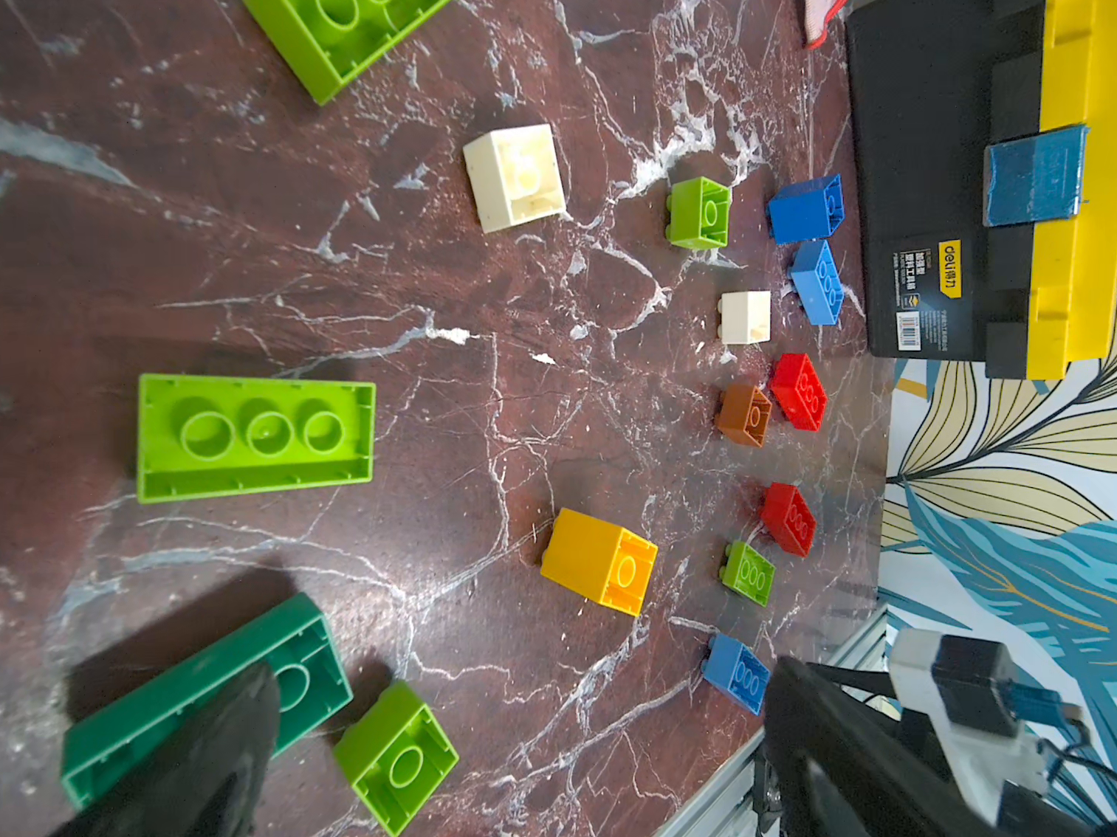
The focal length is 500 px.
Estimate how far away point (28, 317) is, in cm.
12.3
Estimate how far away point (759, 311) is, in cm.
33.6
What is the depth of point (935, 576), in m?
0.66
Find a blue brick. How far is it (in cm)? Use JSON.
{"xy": [805, 207], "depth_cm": 35.9}
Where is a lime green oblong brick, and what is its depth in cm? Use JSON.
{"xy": [397, 755], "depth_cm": 17.7}
